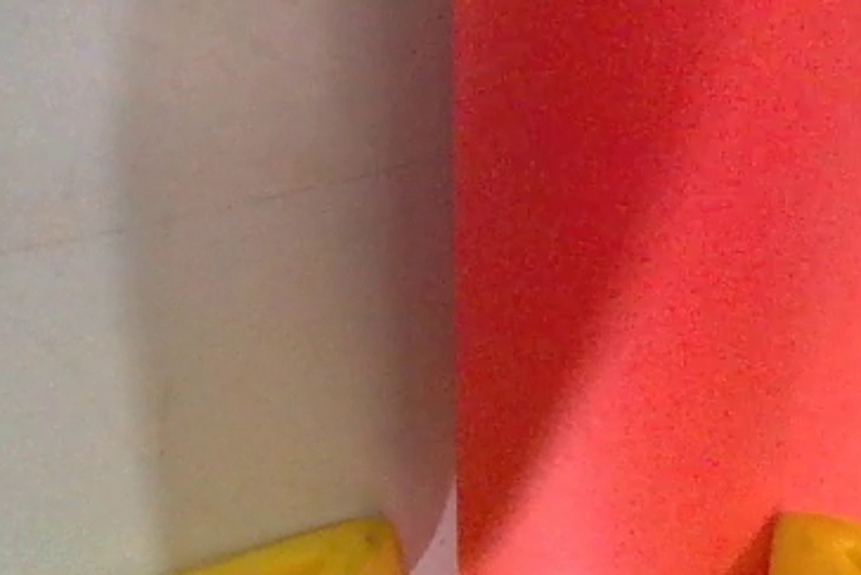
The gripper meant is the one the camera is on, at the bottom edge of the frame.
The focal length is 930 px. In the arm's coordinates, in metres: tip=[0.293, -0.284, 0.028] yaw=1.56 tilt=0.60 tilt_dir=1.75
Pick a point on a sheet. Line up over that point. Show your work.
Sheet: pixel (734, 171)
Spot straight below the gripper: (567, 545)
Gap right in the image: about 0.020 m
Gap up in the image: about 0.037 m
Image right, in the arm's axes = (cos(yaw), sin(yaw)) = (cos(1.56), sin(1.56)) = (0.011, 1.000)
Image up, in the arm's axes = (-sin(yaw), cos(yaw)) = (-1.000, 0.011)
Move = gap right * image right + gap up * image up = 0.020 * (0.011, 1.000) + 0.037 * (-1.000, 0.011) = (-0.037, 0.020) m
Goal = tip + move = (0.293, -0.284) + (-0.037, 0.020) = (0.256, -0.264) m
Distance to move = sqrt((-0.037)^2 + 0.020^2) = 0.042 m
Lined up to begin with (within 0.02 m)? 0.042 >= 0.02, so no
